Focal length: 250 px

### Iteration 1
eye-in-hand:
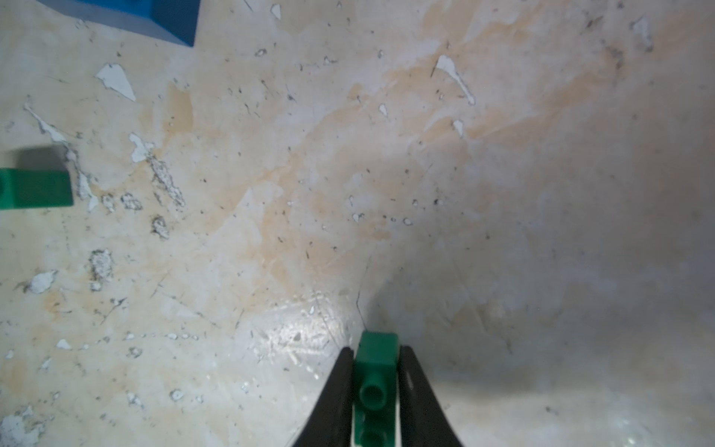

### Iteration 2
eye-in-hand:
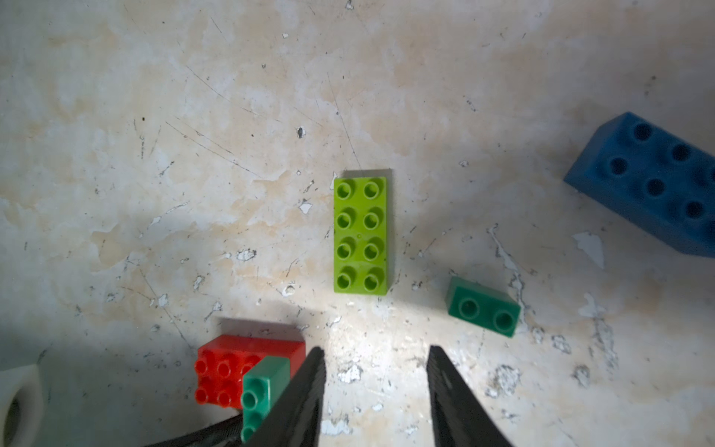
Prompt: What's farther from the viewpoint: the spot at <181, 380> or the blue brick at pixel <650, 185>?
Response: spot at <181, 380>

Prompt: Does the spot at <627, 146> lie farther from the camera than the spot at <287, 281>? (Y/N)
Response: N.


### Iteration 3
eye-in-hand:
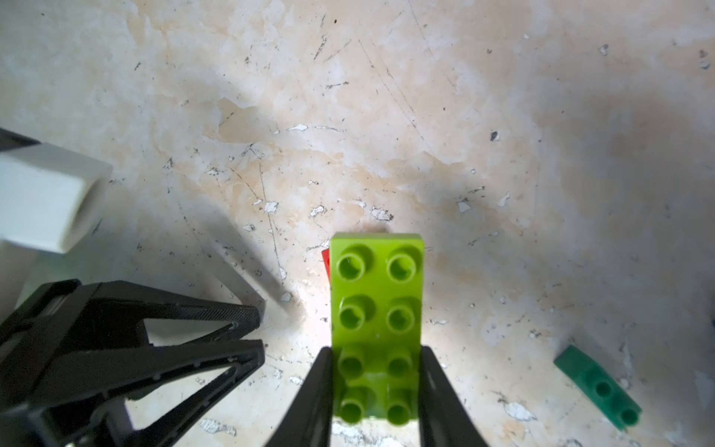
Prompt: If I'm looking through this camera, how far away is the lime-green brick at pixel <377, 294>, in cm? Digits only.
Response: 8.3

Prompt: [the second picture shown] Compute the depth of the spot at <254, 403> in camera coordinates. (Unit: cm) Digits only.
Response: 12.4

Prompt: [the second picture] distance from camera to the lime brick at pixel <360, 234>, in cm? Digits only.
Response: 14.3


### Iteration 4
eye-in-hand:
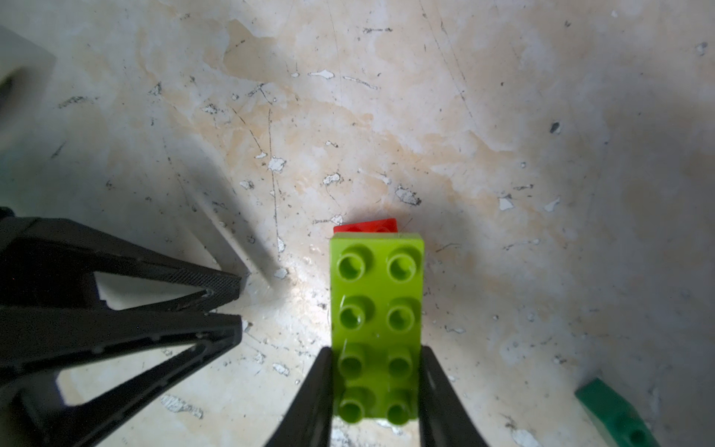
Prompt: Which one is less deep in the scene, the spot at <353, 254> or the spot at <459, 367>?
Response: spot at <353, 254>


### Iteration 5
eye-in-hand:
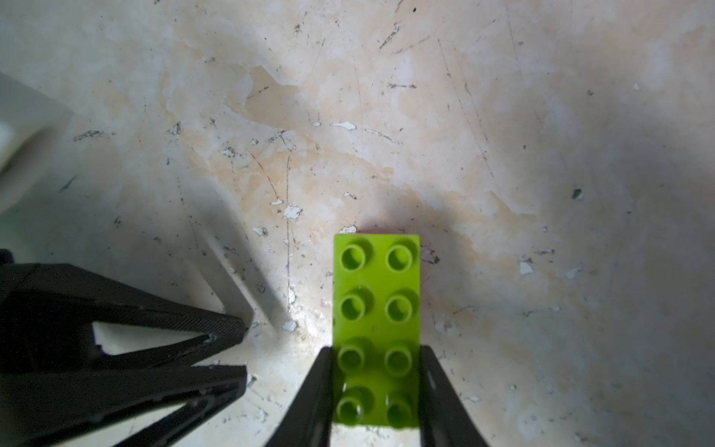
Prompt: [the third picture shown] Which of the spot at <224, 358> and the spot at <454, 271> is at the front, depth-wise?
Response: spot at <224, 358>

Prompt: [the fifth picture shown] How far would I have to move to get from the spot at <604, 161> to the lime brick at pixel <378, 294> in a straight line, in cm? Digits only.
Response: 12.4

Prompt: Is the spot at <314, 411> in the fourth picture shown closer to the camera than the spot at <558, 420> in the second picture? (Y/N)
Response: Y.

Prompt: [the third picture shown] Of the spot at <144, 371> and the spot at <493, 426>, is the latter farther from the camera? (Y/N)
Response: Y.

